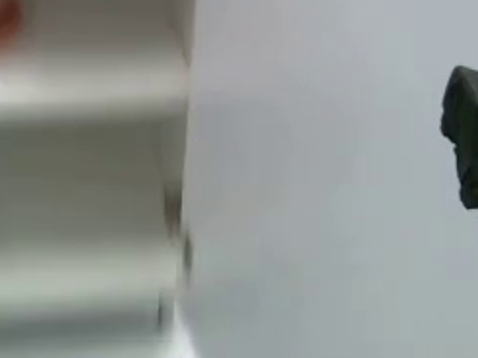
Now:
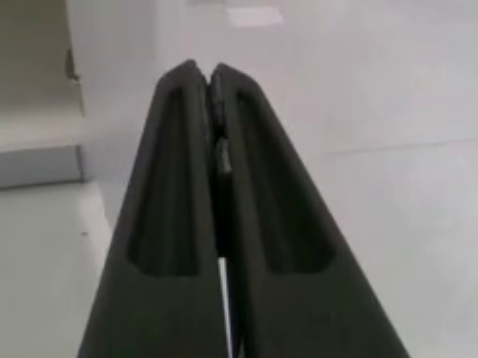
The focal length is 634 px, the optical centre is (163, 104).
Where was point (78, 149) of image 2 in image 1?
[161, 297]
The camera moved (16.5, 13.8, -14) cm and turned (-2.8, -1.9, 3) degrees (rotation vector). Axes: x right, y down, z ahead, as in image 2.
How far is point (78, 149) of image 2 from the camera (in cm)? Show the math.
Same point in image 1: (161, 297)
Lens distortion: small
With the camera's turn undone = (161, 297) rotated by (2.8, 1.9, -3) degrees = (191, 263)
Shift in y = 263 - 149 = 114 px
Pixels from centre = 263 - 104 = 159 px
Depth = (focal length * move down - pixels from centre * move ahead) / shift = (634 * 13.8 - 159 * (-14)) / 114 = (8749.2 - (-2226)) / 114 = 10975.2 / 114 = 96.3 cm
